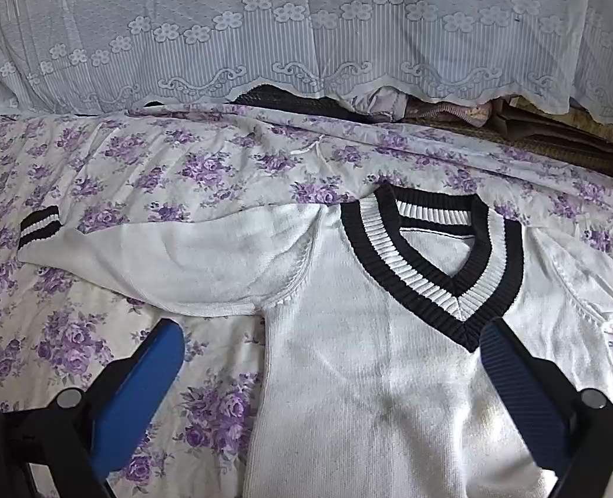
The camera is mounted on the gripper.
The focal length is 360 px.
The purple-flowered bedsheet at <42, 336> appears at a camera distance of 25 centimeters.
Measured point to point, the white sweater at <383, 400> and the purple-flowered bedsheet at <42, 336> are 30 centimeters apart.
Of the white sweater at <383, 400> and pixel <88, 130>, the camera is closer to the white sweater at <383, 400>.
